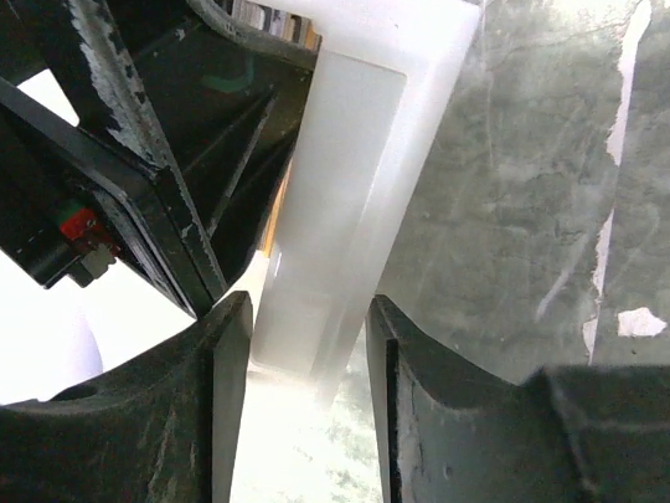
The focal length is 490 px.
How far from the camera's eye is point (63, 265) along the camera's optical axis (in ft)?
0.35

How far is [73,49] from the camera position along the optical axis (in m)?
0.06

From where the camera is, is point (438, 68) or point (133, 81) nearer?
point (133, 81)

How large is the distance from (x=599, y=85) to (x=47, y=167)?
0.12m

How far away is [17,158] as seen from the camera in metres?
0.09

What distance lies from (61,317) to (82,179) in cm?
51.3

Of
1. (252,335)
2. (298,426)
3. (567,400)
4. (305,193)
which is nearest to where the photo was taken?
(567,400)

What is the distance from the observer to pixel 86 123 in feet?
0.26

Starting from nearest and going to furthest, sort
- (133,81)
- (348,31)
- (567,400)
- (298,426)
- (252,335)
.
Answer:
1. (567,400)
2. (133,81)
3. (348,31)
4. (252,335)
5. (298,426)

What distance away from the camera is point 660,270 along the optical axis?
97 mm

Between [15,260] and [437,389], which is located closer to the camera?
[437,389]

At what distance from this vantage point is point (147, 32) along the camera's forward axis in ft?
0.23

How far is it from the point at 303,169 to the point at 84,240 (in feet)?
0.17

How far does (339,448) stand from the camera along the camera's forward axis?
0.641 ft

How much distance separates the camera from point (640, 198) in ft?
0.32

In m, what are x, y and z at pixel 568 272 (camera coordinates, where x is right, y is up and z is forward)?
(0.054, -0.005, 0.112)

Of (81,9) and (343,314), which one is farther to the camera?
(343,314)

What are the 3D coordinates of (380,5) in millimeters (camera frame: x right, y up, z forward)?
(8, 46, 90)

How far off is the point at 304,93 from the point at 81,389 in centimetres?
9.2

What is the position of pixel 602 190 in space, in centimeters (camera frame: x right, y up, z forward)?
(5.7, 1.3, 10.4)

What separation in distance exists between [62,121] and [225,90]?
0.112ft

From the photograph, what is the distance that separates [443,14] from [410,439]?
0.07 m

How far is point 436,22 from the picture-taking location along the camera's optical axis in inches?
3.57
